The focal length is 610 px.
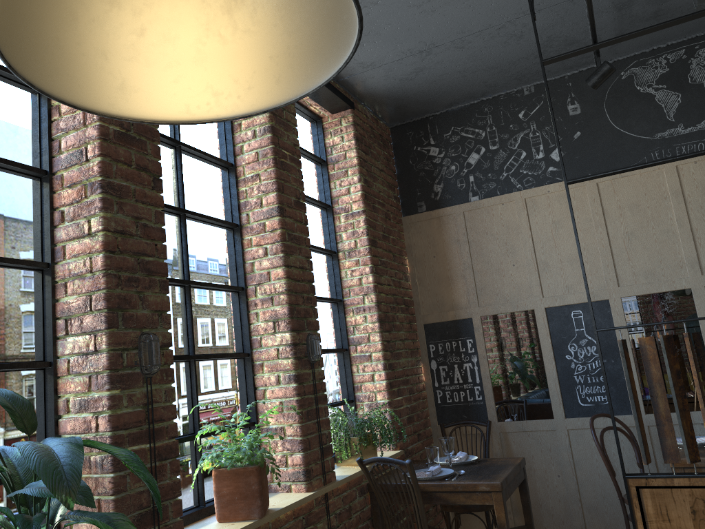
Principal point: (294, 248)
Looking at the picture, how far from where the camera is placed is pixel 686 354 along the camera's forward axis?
389cm

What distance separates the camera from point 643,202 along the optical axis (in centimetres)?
412

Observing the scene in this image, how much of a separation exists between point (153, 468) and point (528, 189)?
3498 millimetres

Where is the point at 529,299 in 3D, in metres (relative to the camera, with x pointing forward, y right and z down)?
(4.40, 1.70, 0.37)

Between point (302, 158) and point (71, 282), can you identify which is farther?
point (302, 158)

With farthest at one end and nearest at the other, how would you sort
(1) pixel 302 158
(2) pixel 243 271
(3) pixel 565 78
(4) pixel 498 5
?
1. (3) pixel 565 78
2. (1) pixel 302 158
3. (4) pixel 498 5
4. (2) pixel 243 271

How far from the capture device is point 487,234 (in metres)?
4.60

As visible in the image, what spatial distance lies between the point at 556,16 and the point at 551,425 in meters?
2.69

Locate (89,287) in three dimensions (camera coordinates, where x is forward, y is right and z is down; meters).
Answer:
(2.04, -0.69, 0.13)

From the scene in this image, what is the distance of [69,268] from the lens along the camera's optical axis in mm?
2098

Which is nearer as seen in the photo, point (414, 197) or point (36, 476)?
point (36, 476)

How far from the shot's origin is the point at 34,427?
1645 millimetres

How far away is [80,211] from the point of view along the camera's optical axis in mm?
2105

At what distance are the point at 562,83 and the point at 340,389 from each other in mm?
2765

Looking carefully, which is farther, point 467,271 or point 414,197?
point 414,197

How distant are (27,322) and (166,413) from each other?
1.85 feet

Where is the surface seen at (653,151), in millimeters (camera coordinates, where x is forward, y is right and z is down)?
(4140, 2447, -666)

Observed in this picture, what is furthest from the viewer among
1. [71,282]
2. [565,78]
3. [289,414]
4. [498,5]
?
[565,78]

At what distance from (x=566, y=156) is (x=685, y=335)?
7.45 ft

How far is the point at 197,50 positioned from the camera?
45.5 inches

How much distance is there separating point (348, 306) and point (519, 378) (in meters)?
1.36

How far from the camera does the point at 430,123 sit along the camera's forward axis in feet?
16.2

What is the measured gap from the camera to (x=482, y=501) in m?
3.14
